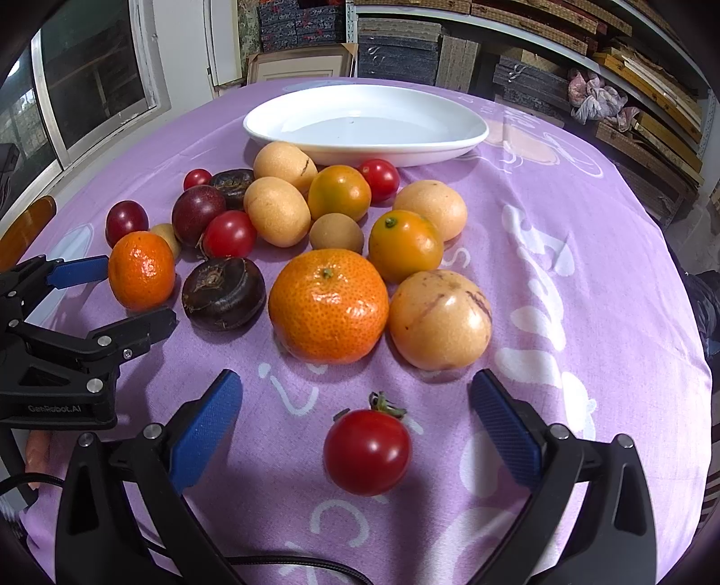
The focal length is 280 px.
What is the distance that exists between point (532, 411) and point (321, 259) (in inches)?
3.70

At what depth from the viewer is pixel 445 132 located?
0.27m

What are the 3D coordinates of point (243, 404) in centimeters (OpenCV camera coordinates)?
(-4.9, 4.8, 10.9)

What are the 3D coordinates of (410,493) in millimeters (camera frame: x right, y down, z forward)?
(21, 77, 87)

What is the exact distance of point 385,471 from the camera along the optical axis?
74mm

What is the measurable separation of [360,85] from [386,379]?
0.40m

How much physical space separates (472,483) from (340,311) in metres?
0.09

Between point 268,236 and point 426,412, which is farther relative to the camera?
point 268,236

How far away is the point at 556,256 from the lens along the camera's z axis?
0.540 feet

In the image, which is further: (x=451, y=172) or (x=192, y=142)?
(x=192, y=142)

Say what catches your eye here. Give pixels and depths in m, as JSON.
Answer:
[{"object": "tomato", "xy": [367, 451], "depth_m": 0.075}, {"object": "white dish", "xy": [365, 124], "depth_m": 0.274}]

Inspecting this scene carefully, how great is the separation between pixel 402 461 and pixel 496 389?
44 mm

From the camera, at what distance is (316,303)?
9.5 cm

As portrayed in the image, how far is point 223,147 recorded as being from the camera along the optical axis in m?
0.27

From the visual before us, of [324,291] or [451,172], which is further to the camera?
[451,172]

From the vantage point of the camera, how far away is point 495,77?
2.671 ft

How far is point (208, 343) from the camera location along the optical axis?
126 mm

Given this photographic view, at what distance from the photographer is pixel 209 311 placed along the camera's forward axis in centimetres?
11.2
